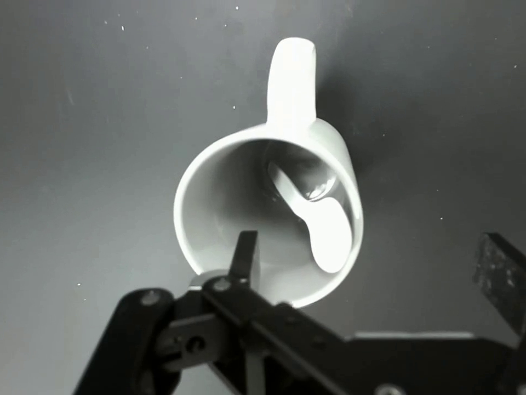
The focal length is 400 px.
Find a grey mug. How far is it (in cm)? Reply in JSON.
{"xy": [280, 244], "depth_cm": 24.3}
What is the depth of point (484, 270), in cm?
15.4
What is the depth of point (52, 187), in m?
0.336
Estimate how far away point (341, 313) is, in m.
0.334
